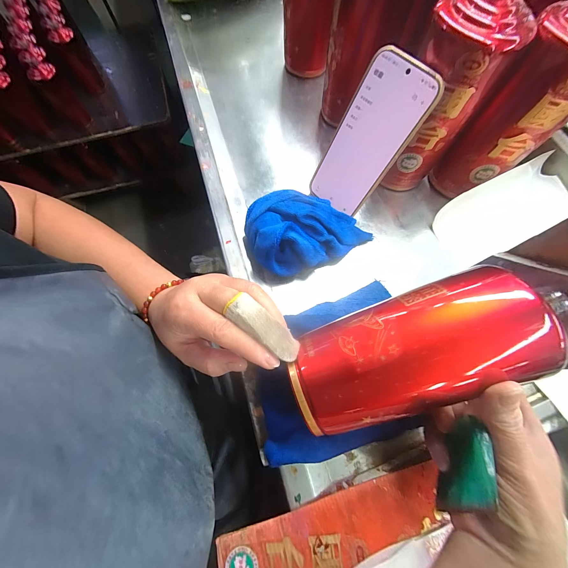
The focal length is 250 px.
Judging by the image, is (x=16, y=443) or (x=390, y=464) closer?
(x=16, y=443)

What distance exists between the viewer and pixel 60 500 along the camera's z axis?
0.128 m

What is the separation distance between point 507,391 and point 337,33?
1.304ft

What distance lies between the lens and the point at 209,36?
48.5cm

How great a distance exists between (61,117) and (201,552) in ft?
4.026

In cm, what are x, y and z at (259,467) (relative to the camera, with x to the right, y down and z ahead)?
(-3.1, 23.2, 31.2)

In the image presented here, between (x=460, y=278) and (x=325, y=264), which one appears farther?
(x=325, y=264)

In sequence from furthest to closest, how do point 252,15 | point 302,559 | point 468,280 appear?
1. point 252,15
2. point 302,559
3. point 468,280

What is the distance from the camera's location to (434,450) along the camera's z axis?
0.191 meters

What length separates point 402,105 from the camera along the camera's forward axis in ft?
0.765

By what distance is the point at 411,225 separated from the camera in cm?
32.7

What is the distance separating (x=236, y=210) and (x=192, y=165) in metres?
0.847

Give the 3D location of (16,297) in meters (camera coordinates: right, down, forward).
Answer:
(-0.171, 0.009, 0.158)

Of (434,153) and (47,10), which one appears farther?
(47,10)

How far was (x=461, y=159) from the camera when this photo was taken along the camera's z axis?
294 mm

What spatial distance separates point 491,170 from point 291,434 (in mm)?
351

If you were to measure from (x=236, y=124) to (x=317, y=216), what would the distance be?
24.1 centimetres

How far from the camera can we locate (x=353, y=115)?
26.5cm

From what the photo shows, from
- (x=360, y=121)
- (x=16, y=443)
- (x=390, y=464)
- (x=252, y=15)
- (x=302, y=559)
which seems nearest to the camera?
(x=16, y=443)

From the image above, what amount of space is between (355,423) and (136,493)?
14.9 centimetres

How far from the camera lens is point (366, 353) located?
6.47 inches

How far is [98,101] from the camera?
0.906 meters

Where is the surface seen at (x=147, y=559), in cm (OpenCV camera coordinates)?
(-7.9, 15.9, 14.2)
